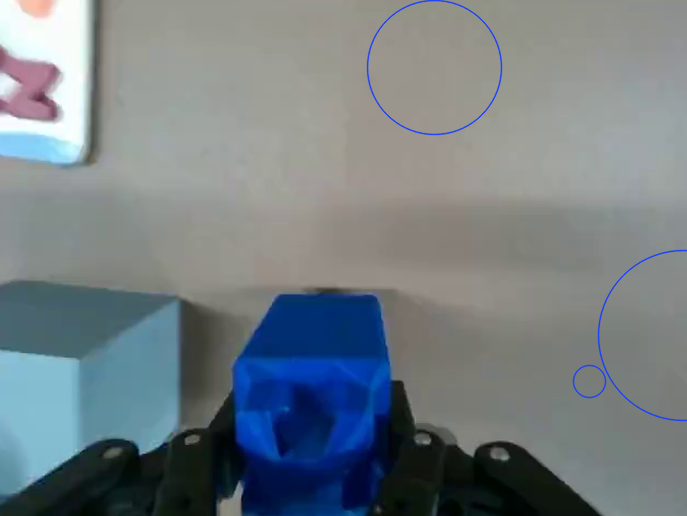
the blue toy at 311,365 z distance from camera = 5 in
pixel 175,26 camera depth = 8 in
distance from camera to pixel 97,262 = 9 in
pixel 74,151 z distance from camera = 8 in
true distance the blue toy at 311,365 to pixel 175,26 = 7 in
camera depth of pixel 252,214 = 8 in
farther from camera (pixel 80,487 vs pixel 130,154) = pixel 130,154
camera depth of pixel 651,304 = 8 in
